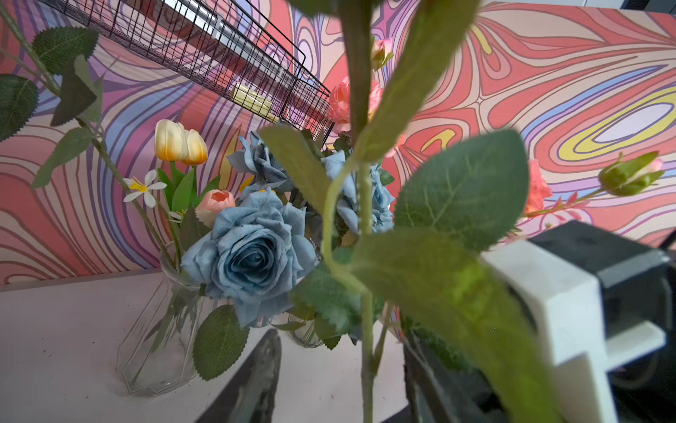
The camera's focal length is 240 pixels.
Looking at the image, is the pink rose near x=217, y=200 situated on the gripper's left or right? left
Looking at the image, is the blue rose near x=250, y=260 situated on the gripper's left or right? left
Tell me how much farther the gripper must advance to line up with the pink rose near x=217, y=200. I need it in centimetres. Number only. 12.5
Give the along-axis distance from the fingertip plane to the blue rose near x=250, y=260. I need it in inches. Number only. 2.8
